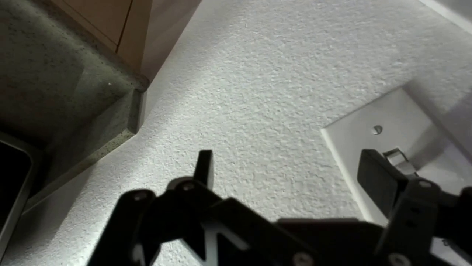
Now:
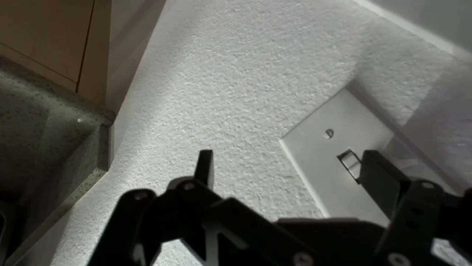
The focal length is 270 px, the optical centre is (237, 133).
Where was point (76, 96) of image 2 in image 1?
[116, 57]
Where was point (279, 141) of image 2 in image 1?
[321, 130]
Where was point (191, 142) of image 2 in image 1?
[226, 119]
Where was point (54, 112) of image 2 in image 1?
[95, 68]
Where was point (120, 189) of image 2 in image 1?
[147, 153]
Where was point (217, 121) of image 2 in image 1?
[255, 102]
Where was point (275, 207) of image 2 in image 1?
[308, 192]
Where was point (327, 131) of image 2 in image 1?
[376, 127]
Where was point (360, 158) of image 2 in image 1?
[408, 158]
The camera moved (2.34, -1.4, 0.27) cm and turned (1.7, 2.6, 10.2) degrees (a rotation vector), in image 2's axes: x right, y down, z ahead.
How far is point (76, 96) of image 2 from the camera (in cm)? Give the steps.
Same point in image 1: (116, 57)
Lens distortion: small
With the camera's turn undone = (116, 57) rotated by (-1.7, -2.6, -10.2) degrees = (91, 88)
Shift in x = 91 - 76 = 15 px
Pixels from centre = 91 - 237 = -146 px
Depth = (focal length · move right - pixels from centre · move ahead) / shift = (270 · 2.34 - (-146) · 0.27) / 15 = (631.8 - (-39.42)) / 15 = 671.22 / 15 = 44.7 cm
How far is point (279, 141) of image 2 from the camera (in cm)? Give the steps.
Same point in image 1: (321, 130)
Lens distortion: small
With the camera's turn undone = (321, 130) rotated by (-1.7, -2.6, -10.2) degrees = (307, 124)
Shift in x = 307 - 279 = 28 px
Pixels from centre = 307 - 237 = 70 px
Depth = (focal length · move right - pixels from centre · move ahead) / shift = (270 · 2.34 - 70 · 0.27) / 28 = (631.8 - 18.9) / 28 = 612.9 / 28 = 21.9 cm
